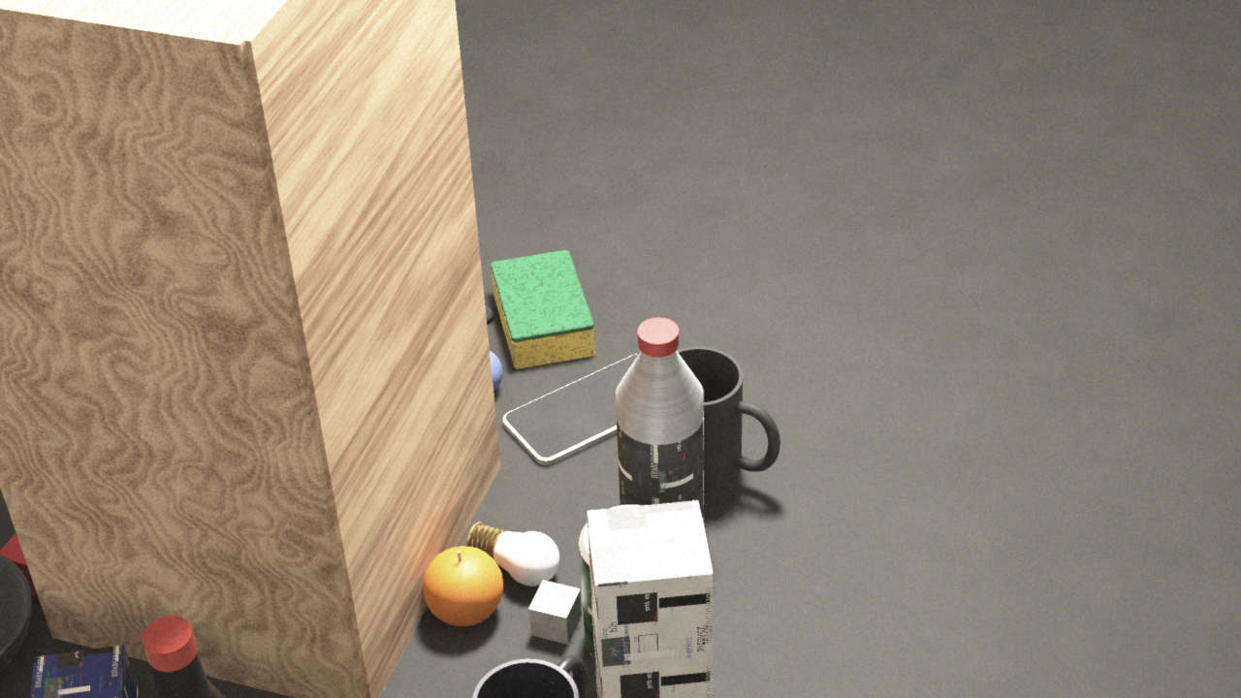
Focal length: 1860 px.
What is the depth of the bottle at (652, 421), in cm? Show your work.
Actual size ≈ 6.5 cm
Edge pixels: (617, 421), (703, 421)
Size in pixels = 703 - 617 = 86 px
Depth = focal length · actual size / size in pixels = 1860 · 6.5 / 86 = 140.6 cm
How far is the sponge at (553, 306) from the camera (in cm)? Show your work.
Actual size ≈ 7.8 cm
Edge pixels: (500, 316), (586, 301)
Size in pixels = √((586 - 500)² + (316 - 301)²) = 87 px
Depth = focal length · actual size / size in pixels = 1860 · 7.8 / 87 = 166.8 cm
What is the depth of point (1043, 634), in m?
1.403
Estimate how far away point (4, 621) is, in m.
1.429
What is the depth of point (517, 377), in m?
1.643
